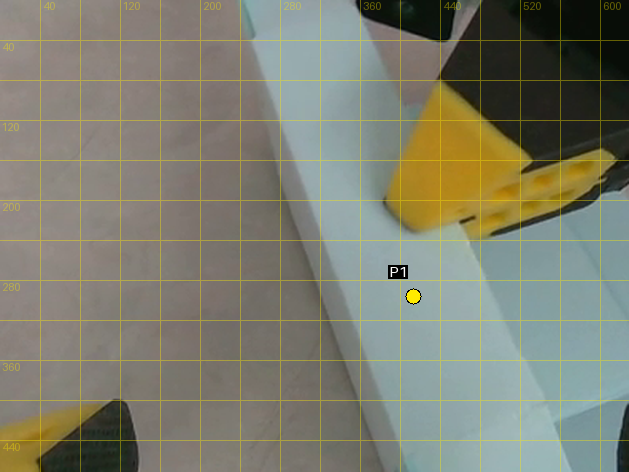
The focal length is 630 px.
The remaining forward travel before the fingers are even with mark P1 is 3 inches.
